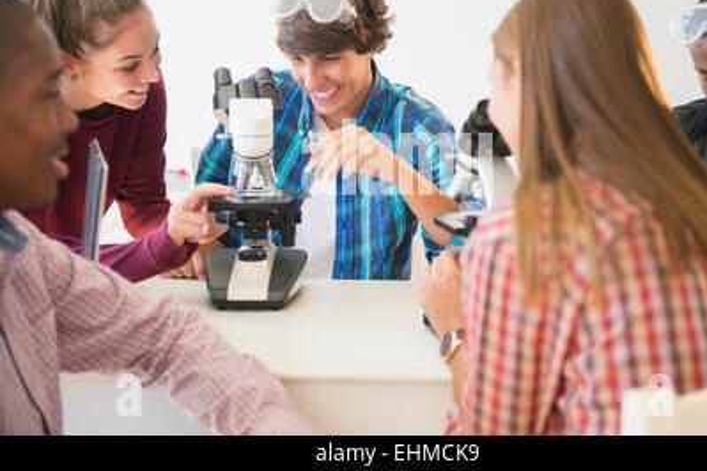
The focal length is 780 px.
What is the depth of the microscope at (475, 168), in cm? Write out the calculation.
Endpoints: (487, 100), (450, 232)
Real size ≈ 25.1 cm
Size in pixels = sqrt((487 - 450)^2 + (232 - 100)^2) = 137 px
Distance from the camera = focal length * real size / size in pixels = 780 * 25.1 / 137 = 142.9 cm
